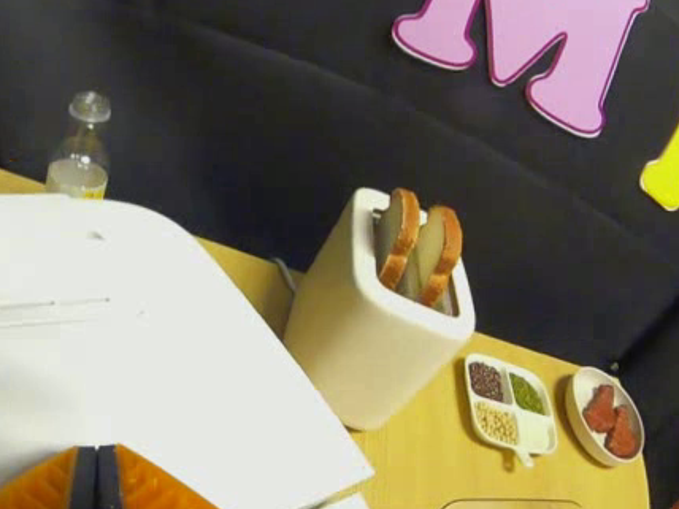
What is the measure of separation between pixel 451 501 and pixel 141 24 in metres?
0.674

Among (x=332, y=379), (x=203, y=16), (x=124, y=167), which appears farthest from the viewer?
(x=124, y=167)

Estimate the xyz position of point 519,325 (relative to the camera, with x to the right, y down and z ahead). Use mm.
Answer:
(315, 128, 810)

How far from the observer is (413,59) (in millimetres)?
572

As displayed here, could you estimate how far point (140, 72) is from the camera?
0.529 m

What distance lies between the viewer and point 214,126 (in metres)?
0.584

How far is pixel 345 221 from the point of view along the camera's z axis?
0.518 m

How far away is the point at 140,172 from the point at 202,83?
15.4 centimetres

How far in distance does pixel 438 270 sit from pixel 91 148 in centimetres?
33.9

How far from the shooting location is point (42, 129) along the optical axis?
1.742 feet

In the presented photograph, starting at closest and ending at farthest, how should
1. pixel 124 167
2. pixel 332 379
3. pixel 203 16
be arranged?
pixel 332 379
pixel 203 16
pixel 124 167

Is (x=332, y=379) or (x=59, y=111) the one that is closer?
(x=332, y=379)

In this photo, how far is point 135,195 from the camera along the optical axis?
614mm

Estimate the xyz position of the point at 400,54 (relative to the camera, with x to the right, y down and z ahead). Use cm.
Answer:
(9.4, -25.7, 56.9)

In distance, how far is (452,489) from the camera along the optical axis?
18.78 inches

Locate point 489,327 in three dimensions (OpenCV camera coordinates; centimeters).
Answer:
(25.6, 12.8, 80.4)

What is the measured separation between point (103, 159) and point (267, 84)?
0.743 feet

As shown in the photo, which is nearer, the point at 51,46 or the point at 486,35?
the point at 51,46

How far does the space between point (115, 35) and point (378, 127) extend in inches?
13.33

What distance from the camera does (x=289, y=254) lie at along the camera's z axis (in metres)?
0.707

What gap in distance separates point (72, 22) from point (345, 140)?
365mm

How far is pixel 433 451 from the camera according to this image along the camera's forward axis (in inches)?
20.08
